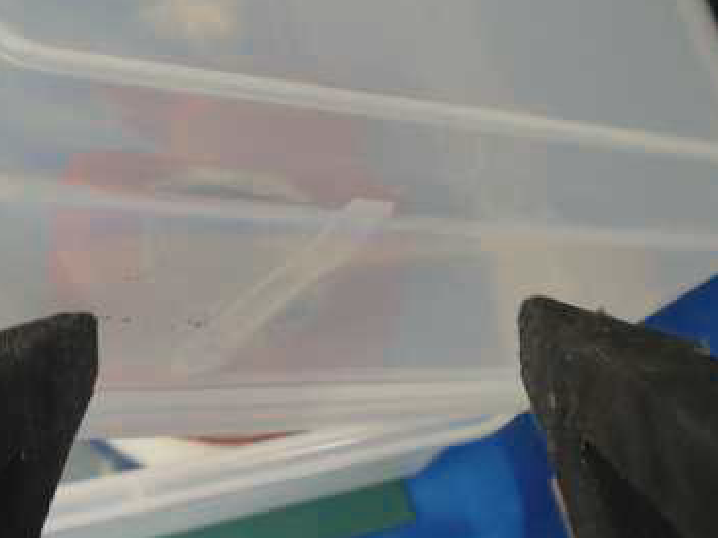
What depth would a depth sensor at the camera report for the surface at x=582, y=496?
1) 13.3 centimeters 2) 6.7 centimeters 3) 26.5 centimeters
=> 1)
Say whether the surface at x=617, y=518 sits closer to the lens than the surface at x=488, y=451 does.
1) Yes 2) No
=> 1)
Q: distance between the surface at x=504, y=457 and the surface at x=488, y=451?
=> 0.5 centimeters.
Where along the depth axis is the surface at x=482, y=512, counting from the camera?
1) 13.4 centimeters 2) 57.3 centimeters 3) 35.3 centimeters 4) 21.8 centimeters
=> 3)
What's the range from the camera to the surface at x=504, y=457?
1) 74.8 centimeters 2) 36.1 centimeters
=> 2)
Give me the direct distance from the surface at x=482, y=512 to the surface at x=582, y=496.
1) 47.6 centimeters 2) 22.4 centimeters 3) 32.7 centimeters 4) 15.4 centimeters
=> 2)
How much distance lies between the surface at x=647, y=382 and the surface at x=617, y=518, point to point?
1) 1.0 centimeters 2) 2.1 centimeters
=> 2)
